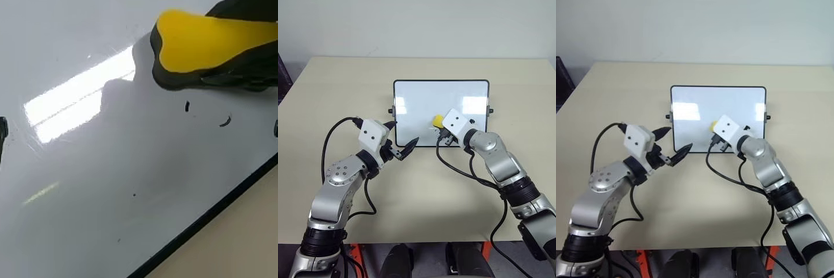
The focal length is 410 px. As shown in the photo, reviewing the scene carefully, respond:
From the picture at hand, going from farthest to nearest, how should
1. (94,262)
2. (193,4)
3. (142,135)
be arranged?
(193,4) → (142,135) → (94,262)

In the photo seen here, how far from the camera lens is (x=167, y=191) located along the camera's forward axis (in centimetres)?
19.8

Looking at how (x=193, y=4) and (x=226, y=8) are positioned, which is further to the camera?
(x=193, y=4)

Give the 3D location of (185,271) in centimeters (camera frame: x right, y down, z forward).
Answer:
(2.1, 6.0, 19.6)

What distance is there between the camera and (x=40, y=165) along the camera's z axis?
180 mm

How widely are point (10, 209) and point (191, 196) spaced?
0.084 meters

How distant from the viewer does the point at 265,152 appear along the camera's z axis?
0.733ft

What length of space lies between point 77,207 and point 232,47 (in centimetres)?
11.0

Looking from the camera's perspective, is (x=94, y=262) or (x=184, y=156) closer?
(x=94, y=262)

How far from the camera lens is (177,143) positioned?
8.13 inches

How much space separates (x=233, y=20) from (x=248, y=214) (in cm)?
9.9

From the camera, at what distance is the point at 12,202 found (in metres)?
0.172

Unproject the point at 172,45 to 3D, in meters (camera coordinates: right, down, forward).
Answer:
(0.016, -0.046, 0.196)

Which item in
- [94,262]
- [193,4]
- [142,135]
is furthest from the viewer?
[193,4]

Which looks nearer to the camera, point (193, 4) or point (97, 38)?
point (97, 38)

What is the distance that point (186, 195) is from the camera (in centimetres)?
20.2

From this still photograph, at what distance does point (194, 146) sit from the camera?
209mm

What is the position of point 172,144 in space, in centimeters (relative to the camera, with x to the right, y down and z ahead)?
(1.6, 0.2, 20.5)

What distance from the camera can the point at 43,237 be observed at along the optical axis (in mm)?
174

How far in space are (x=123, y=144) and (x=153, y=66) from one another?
46mm

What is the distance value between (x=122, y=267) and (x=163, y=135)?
64 mm

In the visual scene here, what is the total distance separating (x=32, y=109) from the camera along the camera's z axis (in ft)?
0.605

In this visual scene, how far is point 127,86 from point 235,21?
0.066 metres
